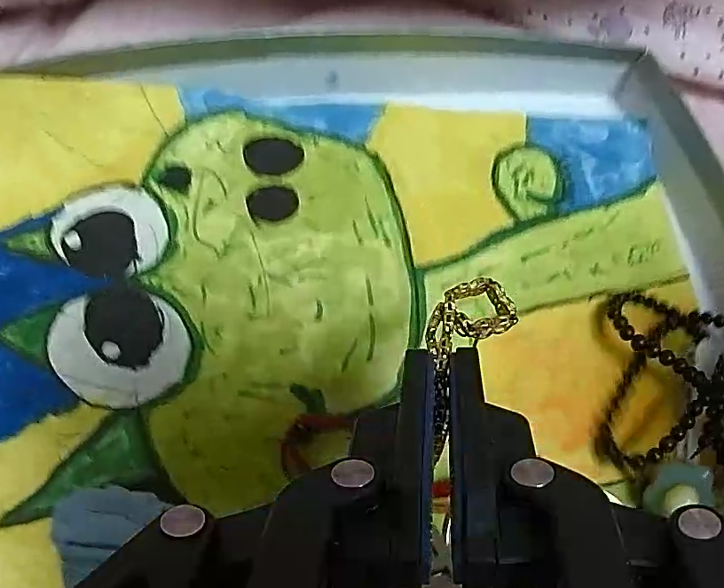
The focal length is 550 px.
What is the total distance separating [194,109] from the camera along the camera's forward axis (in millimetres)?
210

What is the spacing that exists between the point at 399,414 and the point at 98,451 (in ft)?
0.380

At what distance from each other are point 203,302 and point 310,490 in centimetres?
11.6

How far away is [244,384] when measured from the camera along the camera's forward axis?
0.174 meters

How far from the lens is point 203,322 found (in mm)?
182

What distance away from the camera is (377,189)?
0.686 feet

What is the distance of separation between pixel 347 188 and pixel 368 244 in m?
0.025

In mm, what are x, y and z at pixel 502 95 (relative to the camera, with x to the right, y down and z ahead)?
(64, -91, 232)

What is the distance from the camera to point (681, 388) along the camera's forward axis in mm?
186

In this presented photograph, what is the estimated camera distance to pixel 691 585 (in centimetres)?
5.3

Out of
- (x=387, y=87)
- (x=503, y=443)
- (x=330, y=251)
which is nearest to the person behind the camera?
(x=503, y=443)

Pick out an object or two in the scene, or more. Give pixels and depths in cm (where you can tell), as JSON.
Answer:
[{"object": "black bead necklace", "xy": [713, 373]}, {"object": "gold chain", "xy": [476, 311]}, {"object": "tray", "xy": [713, 196], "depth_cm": 19.9}]

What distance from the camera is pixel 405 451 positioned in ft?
0.293

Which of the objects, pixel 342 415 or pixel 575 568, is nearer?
pixel 575 568

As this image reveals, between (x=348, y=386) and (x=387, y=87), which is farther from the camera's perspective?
(x=387, y=87)

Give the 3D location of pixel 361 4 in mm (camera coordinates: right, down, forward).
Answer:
(-3, -150, 257)

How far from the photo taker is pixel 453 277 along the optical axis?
198 mm

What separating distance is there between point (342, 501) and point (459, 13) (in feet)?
0.873
